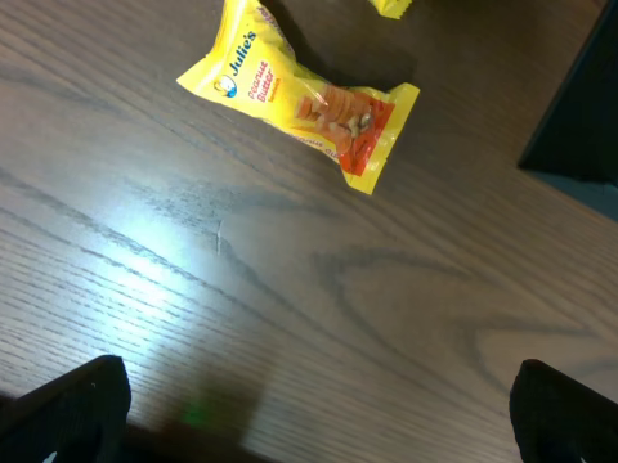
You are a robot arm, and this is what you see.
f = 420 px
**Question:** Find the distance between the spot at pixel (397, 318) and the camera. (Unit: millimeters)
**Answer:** Close to 286 mm.

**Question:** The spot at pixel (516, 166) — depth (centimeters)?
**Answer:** Its depth is about 27.1 cm.

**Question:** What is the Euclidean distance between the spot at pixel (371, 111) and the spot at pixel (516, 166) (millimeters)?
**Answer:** 118 mm or so.

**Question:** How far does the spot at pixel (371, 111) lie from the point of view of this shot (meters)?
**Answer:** Its depth is about 0.218 m.

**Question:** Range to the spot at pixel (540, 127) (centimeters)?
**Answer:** 26.5 cm, roughly.

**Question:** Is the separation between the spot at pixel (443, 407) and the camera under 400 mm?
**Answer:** yes

